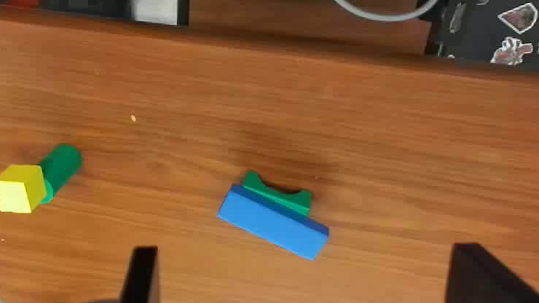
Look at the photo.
Moving the blue block at pixel (x=250, y=211) toward the green cylinder: up or down, as seen in the picture?

up

When the green cylinder is moved to the blue block at pixel (x=250, y=211), does it go right or left in the photo?

right

Which horizontal direction in the frame leads the green cylinder to the green block at pixel (x=295, y=200)?

right

Check this for me: is the blue block at pixel (x=250, y=211) narrower than 0.5 in? True or false?

false

